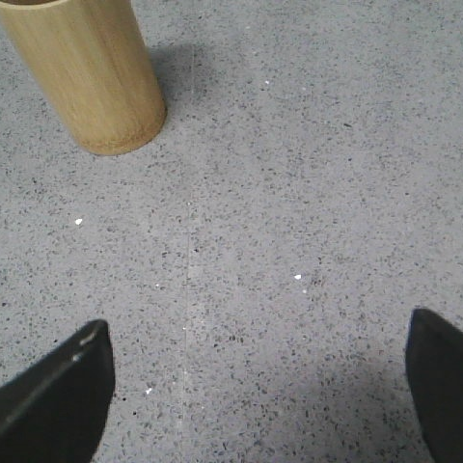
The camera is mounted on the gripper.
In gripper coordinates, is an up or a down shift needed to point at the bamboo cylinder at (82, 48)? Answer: Up.
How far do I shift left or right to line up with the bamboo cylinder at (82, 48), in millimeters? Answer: 107 millimeters left.
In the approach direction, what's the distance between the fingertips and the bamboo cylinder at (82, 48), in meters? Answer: About 0.200 meters.
